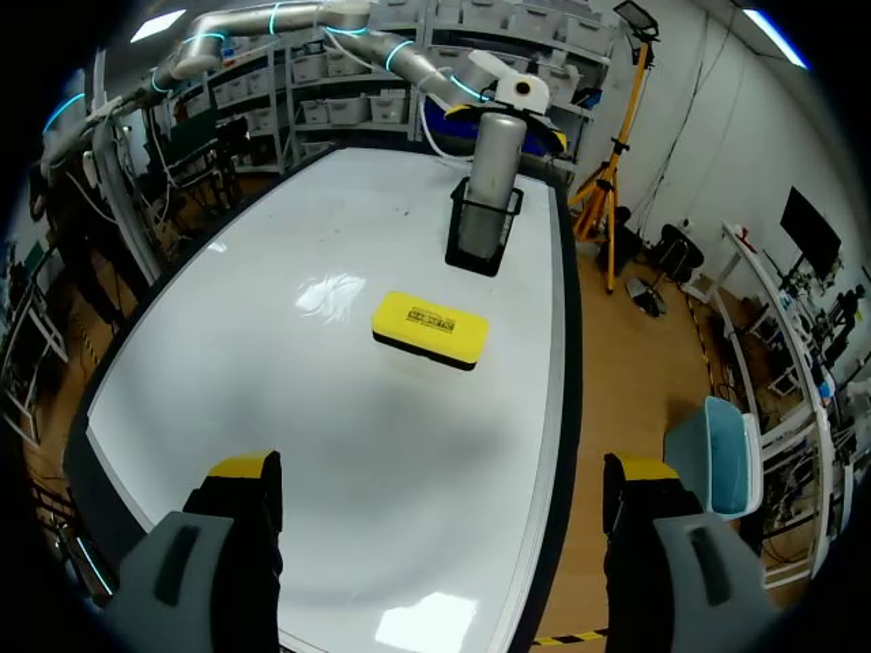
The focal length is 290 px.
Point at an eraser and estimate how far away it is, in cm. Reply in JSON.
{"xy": [428, 329], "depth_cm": 27.2}
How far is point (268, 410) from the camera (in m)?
0.227
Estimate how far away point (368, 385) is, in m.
0.256
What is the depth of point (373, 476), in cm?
20.6
